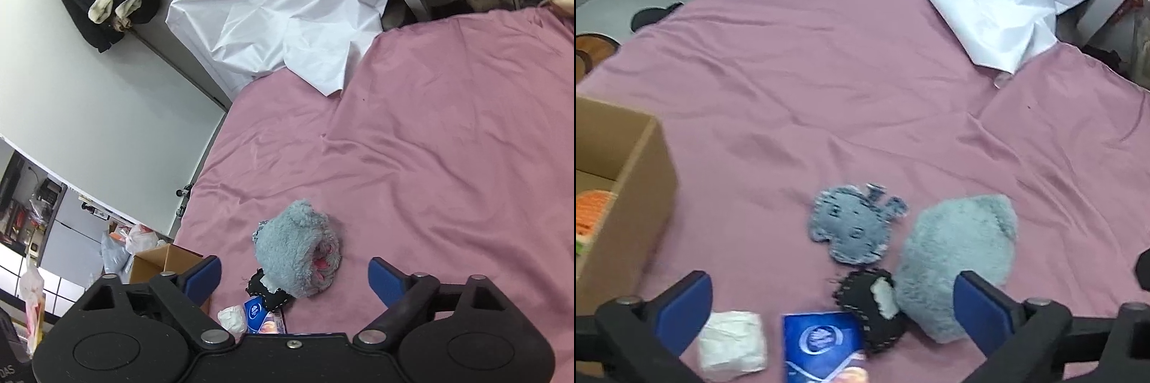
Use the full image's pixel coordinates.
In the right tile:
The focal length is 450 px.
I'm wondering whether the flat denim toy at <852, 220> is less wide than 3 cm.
no
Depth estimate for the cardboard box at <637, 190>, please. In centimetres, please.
roughly 25.7 cm
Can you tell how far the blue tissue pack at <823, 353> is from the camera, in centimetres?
roughly 26.0 cm
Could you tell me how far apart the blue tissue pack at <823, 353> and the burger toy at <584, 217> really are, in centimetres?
roughly 18.7 cm
